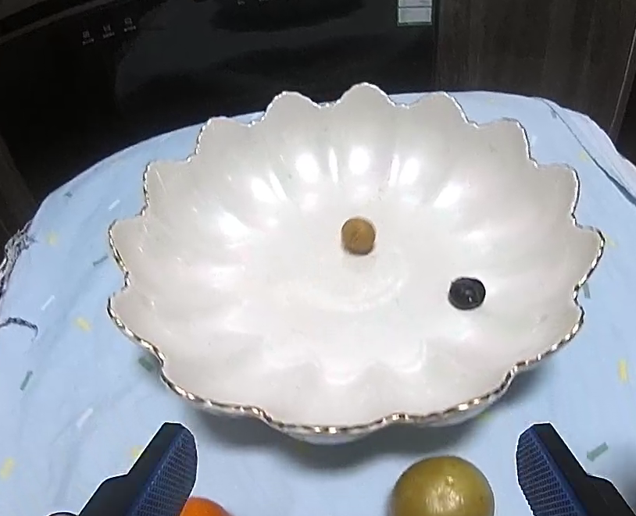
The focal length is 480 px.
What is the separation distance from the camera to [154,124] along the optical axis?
583mm

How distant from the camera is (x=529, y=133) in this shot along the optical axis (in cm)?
40.6

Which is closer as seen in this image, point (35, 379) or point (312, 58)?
point (35, 379)

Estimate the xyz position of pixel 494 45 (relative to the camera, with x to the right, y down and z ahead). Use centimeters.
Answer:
(22.1, -28.0, 55.1)

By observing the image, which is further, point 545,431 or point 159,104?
point 159,104

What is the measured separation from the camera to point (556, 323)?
0.209m

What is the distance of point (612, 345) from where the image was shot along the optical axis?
25.1 cm

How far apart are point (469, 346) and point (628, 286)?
13.3cm

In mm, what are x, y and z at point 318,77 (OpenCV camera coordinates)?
(-2, -225, 570)

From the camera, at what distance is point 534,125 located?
41.3cm

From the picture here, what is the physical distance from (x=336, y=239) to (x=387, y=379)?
0.116m

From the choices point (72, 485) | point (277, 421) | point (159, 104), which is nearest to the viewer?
point (277, 421)

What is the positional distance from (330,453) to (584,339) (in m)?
0.167

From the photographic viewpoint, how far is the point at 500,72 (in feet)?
1.899

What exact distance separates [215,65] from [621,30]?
55.1 centimetres

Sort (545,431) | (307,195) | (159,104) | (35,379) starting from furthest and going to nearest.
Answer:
(159,104)
(307,195)
(35,379)
(545,431)

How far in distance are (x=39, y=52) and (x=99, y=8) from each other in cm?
9.6

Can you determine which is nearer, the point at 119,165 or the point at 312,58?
the point at 119,165

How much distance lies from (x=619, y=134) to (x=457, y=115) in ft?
1.686

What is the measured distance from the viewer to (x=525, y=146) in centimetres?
30.1

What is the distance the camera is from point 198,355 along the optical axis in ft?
0.820

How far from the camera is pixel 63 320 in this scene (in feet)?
1.019

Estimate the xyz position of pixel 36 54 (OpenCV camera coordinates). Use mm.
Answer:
(-344, -253, 475)
